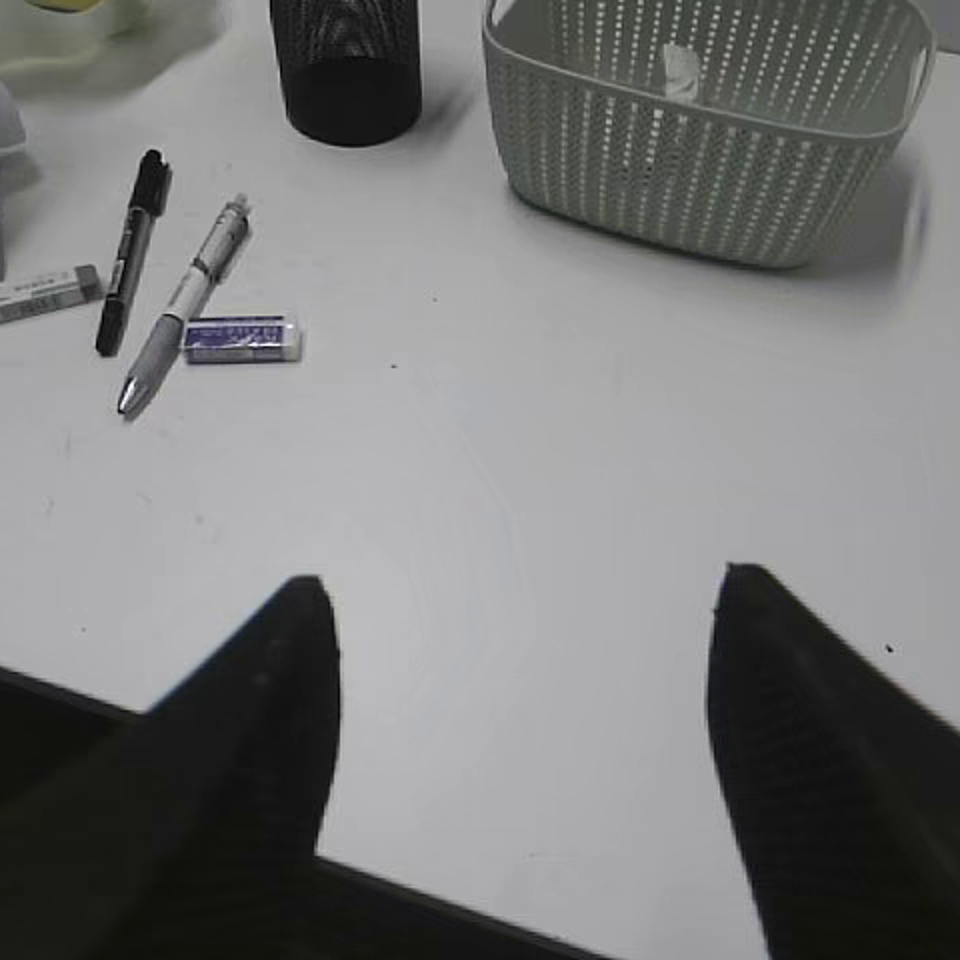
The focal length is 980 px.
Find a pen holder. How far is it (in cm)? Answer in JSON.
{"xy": [347, 51], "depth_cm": 50.0}
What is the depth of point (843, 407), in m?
0.439
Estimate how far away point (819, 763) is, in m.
0.086
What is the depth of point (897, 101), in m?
0.475
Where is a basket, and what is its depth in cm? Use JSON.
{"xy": [743, 175], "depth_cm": 44.1}
